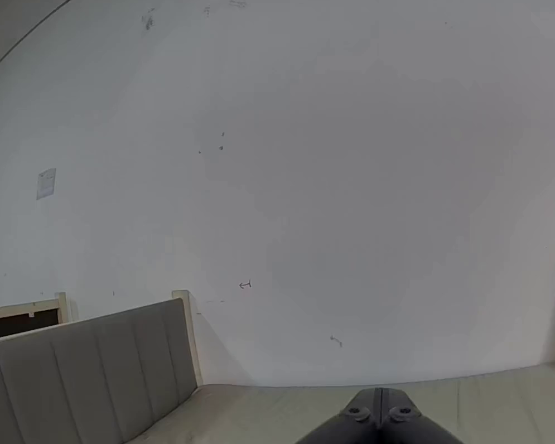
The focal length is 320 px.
how far away is point (450,298) from the camera in this shot
1: 175.2 centimetres 2: 96.3 centimetres
2
Tell me how far into the scene point (535,42) sits, measured from the camera.
1: 157.5 centimetres 2: 92.7 centimetres
2
Estimate the camera's range to point (196,144).
1: 264.0 centimetres 2: 67.6 centimetres 3: 521.7 centimetres 4: 133.6 centimetres
4
From the camera, how far is point (532,257)?
1: 48.2 centimetres 2: 87.6 centimetres
2
which one is more distant point (485,387) or point (370,138)
1: point (485,387) 2: point (370,138)
2
Point (385,264): more than 48 centimetres from the lens or not?
1: Yes 2: No
1
